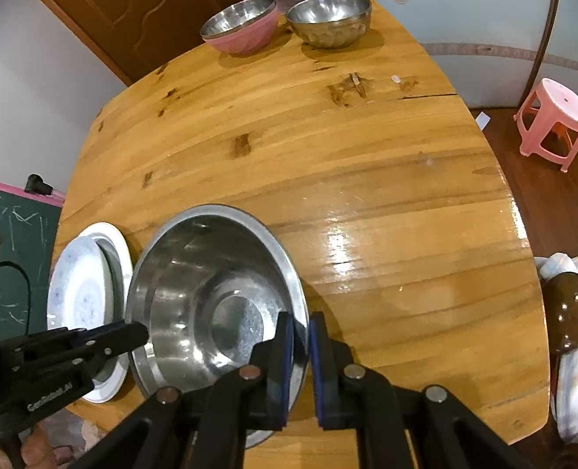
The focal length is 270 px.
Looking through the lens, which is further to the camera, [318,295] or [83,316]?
[83,316]

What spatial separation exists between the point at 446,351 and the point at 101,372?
325mm

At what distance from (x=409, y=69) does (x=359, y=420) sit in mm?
326

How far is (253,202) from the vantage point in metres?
0.238

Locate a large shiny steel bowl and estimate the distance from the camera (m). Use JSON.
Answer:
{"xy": [211, 294], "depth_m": 0.183}

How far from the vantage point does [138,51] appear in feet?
3.478

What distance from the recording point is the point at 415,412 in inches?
2.35

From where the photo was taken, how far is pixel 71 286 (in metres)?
0.274

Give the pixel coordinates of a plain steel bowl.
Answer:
[329, 19]

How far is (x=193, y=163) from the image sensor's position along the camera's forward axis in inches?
11.15

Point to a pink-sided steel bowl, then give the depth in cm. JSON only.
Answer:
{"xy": [241, 30], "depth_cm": 27.9}

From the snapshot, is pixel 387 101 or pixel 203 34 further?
pixel 203 34

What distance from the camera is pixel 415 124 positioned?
0.706 ft

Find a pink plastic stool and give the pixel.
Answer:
[554,119]

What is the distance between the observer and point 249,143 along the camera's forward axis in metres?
0.266

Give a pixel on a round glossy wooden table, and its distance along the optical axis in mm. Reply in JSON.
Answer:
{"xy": [342, 176], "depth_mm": 219}

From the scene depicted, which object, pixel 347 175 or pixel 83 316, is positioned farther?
pixel 83 316

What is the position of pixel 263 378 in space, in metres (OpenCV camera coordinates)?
(-0.009, 0.046, 0.077)

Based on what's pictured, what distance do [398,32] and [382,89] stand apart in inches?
5.84

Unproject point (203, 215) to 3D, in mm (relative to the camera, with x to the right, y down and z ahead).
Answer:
(-51, -11, 153)

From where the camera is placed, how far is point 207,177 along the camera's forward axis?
0.268 meters

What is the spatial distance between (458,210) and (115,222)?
0.383 meters
